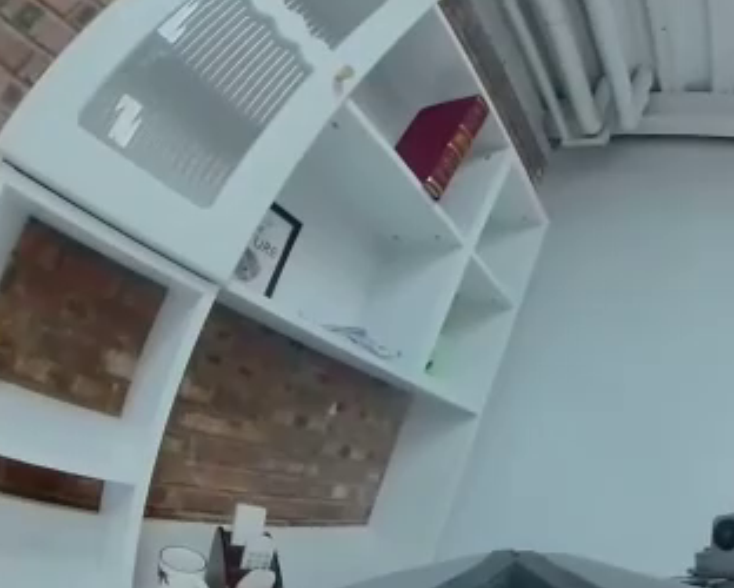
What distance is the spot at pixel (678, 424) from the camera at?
0.718m

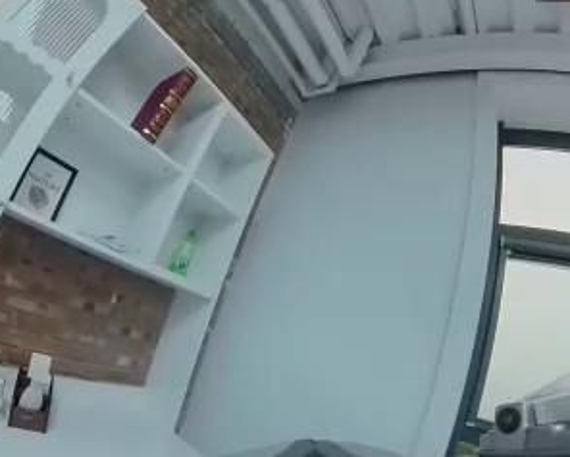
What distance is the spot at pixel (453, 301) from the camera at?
0.882m

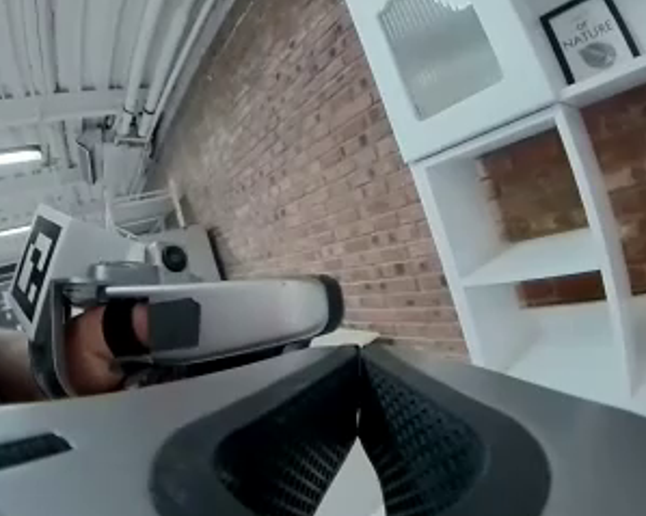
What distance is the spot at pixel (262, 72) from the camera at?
1.434m

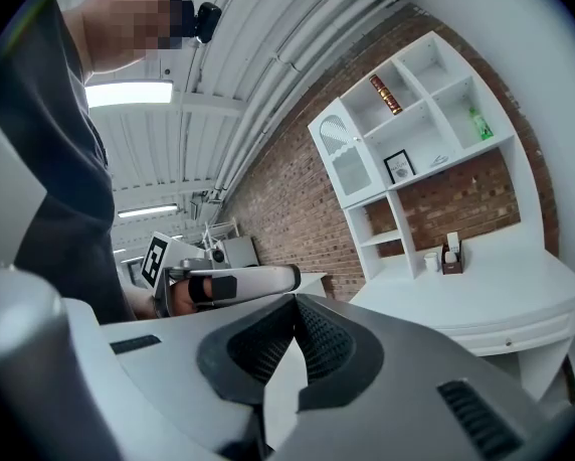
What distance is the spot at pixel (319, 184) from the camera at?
1.412m

